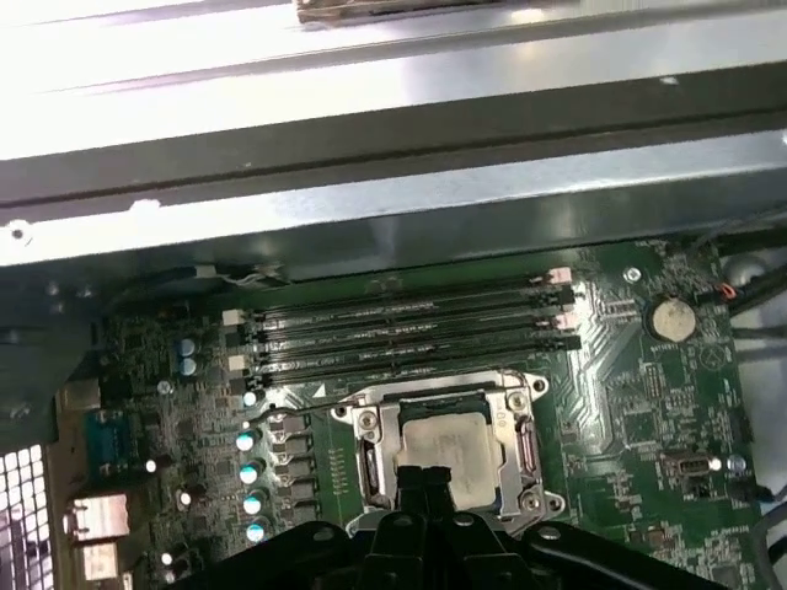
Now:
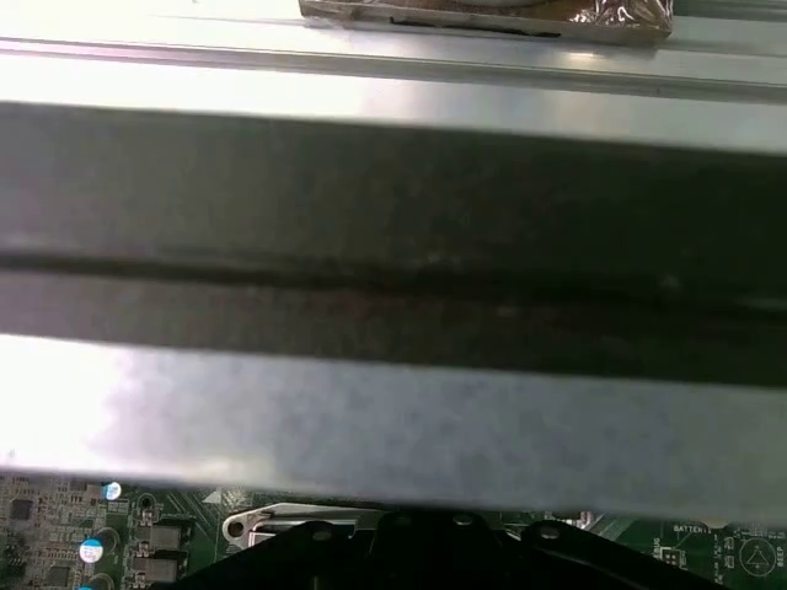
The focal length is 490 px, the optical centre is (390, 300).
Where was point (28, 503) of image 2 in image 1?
[189, 423]
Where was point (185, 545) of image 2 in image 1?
[308, 428]
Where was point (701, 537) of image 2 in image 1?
[671, 352]
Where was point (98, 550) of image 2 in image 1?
[249, 440]
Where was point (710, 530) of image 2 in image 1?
[676, 344]
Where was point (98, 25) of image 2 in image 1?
[141, 62]
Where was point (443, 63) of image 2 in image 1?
[418, 39]
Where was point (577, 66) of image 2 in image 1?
[523, 21]
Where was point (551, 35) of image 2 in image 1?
[498, 1]
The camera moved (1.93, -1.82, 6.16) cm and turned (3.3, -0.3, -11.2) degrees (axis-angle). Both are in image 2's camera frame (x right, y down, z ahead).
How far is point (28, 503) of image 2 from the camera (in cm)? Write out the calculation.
Same point in image 1: (189, 423)
Lens distortion: small
Without the rotation = (189, 423) rotated by (-3.3, 0.3, 11.2) degrees = (166, 411)
Shift in x = 166 - 28 = 138 px
Pixels from centre = 166 - 390 = -224 px
Depth = (focal length * move right - pixels from centre * move ahead) / shift = (490 * 1.93 - (-224) * 6.16) / 138 = (945.7 - (-1379.84)) / 138 = 2325.54 / 138 = 16.9 cm
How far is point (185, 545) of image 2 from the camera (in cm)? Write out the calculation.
Same point in image 1: (308, 428)
Lens distortion: small
Without the rotation = (308, 428) rotated by (-3.3, 0.3, 11.2) degrees = (283, 440)
Shift in y = 440 - 545 = -105 px
Pixels from centre = 440 - 300 = 140 px
Depth = (focal length * move down - pixels from centre * move ahead) / shift = (490 * (-1.82) - 140 * 6.16) / (-105) = (-891.8 - 862.4) / (-105) = -1754.2 / (-105) = 16.7 cm
